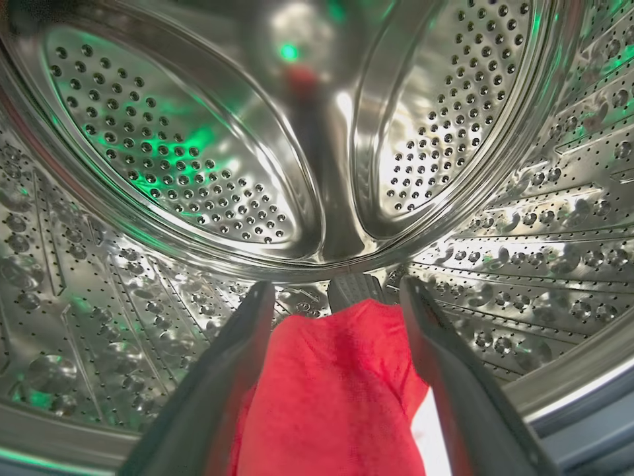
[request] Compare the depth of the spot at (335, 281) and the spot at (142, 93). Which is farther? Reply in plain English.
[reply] the spot at (335, 281)
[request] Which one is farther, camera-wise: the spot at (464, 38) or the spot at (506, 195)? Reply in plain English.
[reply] Looks like the spot at (506, 195).
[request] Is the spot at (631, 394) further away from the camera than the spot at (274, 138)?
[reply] No
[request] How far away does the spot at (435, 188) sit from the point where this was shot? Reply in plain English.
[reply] The spot at (435, 188) sits about 394 mm away.
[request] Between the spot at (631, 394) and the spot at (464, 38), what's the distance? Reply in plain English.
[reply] It's about 312 mm.
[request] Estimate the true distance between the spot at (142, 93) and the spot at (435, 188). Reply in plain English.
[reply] approx 336 mm
